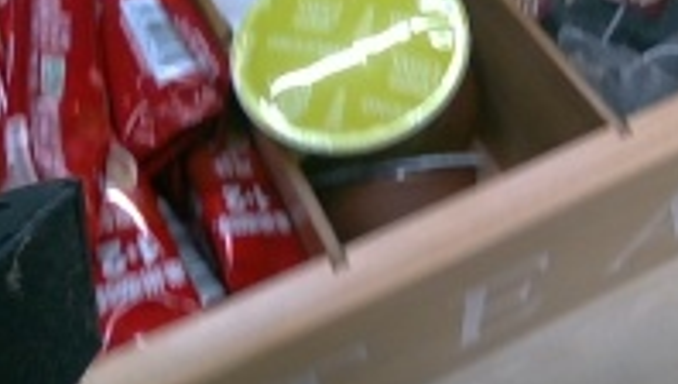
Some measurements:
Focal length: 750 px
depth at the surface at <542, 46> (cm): 18.0
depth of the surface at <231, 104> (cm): 19.7
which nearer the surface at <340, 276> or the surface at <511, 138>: surface at <340, 276>
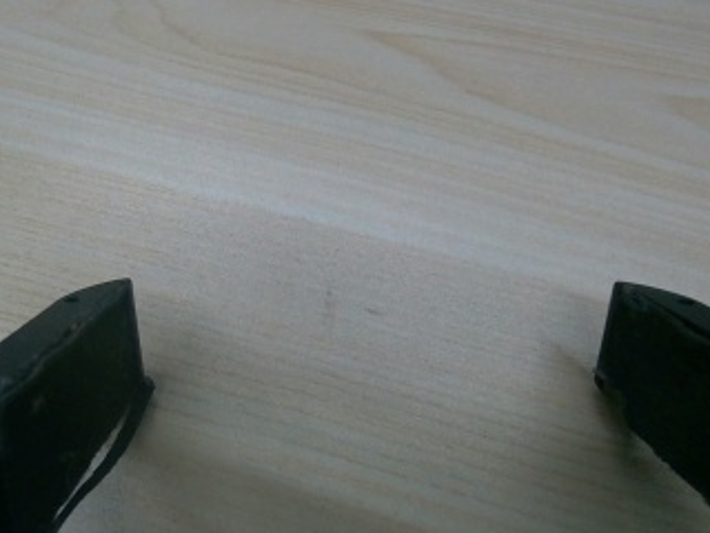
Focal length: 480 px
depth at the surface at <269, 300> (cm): 10.7
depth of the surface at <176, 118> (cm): 12.9
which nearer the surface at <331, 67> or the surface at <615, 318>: surface at <615, 318>
